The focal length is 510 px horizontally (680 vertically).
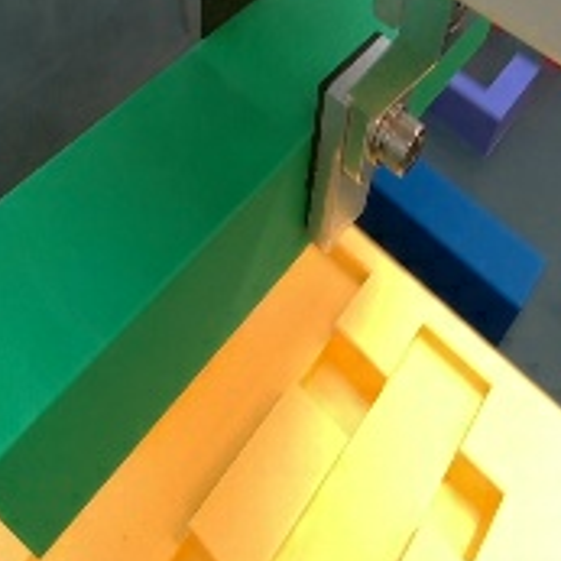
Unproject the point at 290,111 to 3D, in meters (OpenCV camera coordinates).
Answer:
(0.002, -0.030, 0.118)

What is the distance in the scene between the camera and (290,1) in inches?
5.44

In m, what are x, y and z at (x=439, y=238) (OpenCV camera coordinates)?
(0.096, -0.020, 0.317)

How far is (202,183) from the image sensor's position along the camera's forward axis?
10.7cm

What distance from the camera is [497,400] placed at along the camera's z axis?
0.252 meters

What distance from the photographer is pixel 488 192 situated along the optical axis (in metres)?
0.389

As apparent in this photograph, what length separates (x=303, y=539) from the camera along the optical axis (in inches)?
8.80

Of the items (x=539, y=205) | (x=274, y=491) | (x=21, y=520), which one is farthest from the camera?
(x=539, y=205)

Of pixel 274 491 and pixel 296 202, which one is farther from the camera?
pixel 274 491

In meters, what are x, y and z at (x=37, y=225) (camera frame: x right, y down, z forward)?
(-0.048, -0.008, 0.098)

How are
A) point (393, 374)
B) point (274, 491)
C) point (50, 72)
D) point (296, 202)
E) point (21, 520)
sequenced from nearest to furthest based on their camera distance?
point (21, 520)
point (296, 202)
point (274, 491)
point (393, 374)
point (50, 72)

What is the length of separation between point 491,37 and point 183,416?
1.322ft

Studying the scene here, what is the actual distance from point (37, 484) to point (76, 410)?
0.013 meters

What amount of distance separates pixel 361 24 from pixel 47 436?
10.6 cm

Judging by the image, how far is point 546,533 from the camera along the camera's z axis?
22.6 centimetres

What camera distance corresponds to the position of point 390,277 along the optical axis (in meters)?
0.279

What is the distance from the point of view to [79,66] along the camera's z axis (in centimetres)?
32.6

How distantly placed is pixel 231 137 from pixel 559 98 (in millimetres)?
426

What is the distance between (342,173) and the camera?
11.8 centimetres

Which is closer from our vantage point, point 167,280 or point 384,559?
point 167,280

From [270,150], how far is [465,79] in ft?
1.099

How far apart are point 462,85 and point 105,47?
0.871 ft

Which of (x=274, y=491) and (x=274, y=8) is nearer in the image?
(x=274, y=8)
